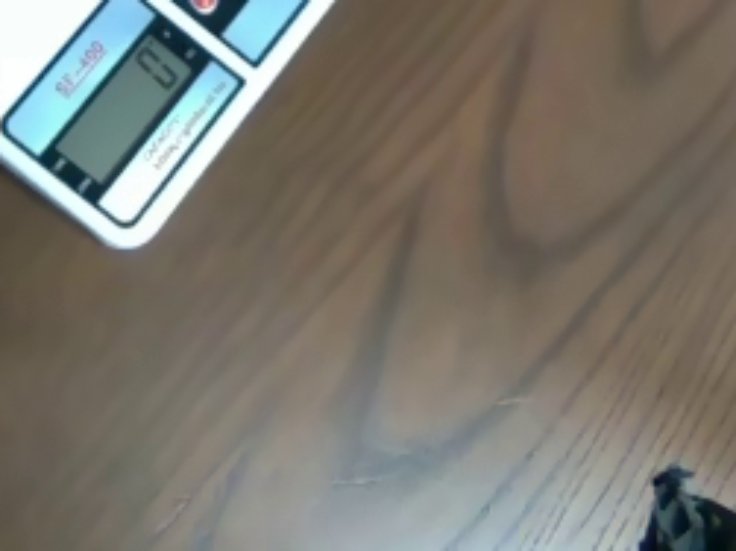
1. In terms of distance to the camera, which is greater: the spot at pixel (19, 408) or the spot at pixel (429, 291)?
I think the spot at pixel (429, 291).
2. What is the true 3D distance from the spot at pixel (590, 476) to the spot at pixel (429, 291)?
I'd say 85 mm.
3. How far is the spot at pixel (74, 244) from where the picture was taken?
About 315 mm from the camera.
